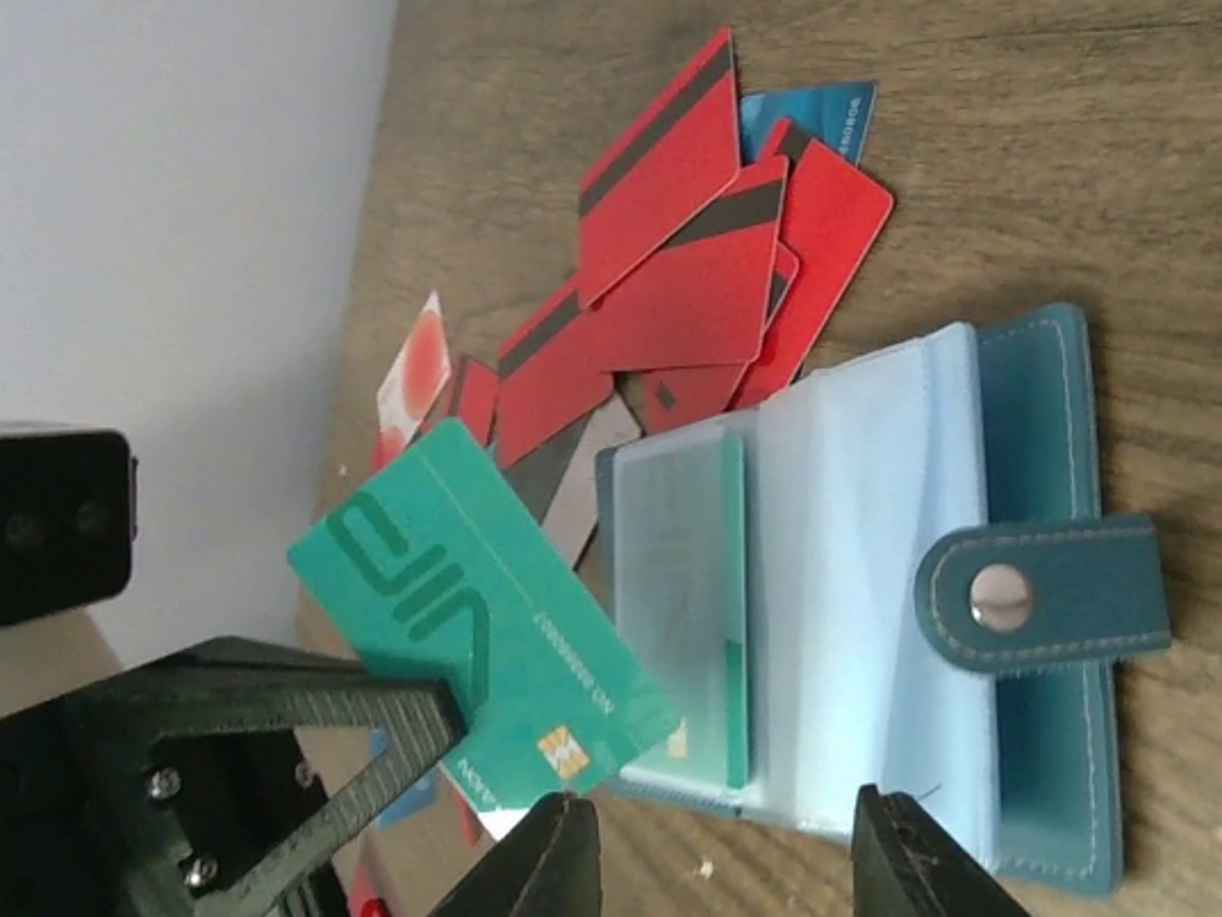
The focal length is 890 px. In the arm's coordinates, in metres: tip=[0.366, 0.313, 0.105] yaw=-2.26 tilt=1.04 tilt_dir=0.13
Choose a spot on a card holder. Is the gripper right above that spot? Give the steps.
Card holder: at (925, 474)
Spot straight below the gripper: (1119, 795)
Gap right in the image ≈ -0.023 m
Gap up in the image ≈ 0.056 m
Image right, in the arm's axes = (cos(yaw), sin(yaw)) = (cos(-2.26), sin(-2.26)) = (-0.636, -0.772)
Image up, in the arm's axes = (-sin(yaw), cos(yaw)) = (0.772, -0.636)
Move = gap right * image right + gap up * image up = -0.023 * (-0.636, -0.772) + 0.056 * (0.772, -0.636) = (0.058, -0.018) m
New position = tip + move = (0.366, 0.313) + (0.058, -0.018) = (0.424, 0.295) m
Distance to move = sqrt(0.058^2 + (-0.018)^2) = 0.061 m
Lined up (within 0.02 m)? 0.061 >= 0.02, so no
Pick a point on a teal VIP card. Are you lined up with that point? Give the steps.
Teal VIP card: at (433, 572)
Spot straight below the gripper: (1119, 795)
Gap right in the image ≈ -0.117 m
Gap up in the image ≈ 0.043 m
Image right, in the arm's axes = (cos(yaw), sin(yaw)) = (cos(-2.26), sin(-2.26)) = (-0.636, -0.772)
Image up, in the arm's axes = (-sin(yaw), cos(yaw)) = (0.772, -0.636)
Move = gap right * image right + gap up * image up = -0.117 * (-0.636, -0.772) + 0.043 * (0.772, -0.636) = (0.108, 0.063) m
New position = tip + move = (0.366, 0.313) + (0.108, 0.063) = (0.474, 0.376) m
Distance to move = sqrt(0.108^2 + 0.063^2) = 0.125 m
Lined up (within 0.02 m)? 0.125 >= 0.02, so no
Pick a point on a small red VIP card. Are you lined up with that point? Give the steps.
Small red VIP card: at (676, 160)
Spot straight below the gripper: (1119, 795)
Gap right in the image ≈ -0.121 m
Gap up in the image ≈ 0.175 m
Image right, in the arm's axes = (cos(yaw), sin(yaw)) = (cos(-2.26), sin(-2.26)) = (-0.636, -0.772)
Image up, in the arm's axes = (-sin(yaw), cos(yaw)) = (0.772, -0.636)
Move = gap right * image right + gap up * image up = -0.121 * (-0.636, -0.772) + 0.175 * (0.772, -0.636) = (0.212, -0.018) m
New position = tip + move = (0.366, 0.313) + (0.212, -0.018) = (0.578, 0.295) m
Distance to move = sqrt(0.212^2 + (-0.018)^2) = 0.213 m
Lined up (within 0.02 m)? 0.213 >= 0.02, so no
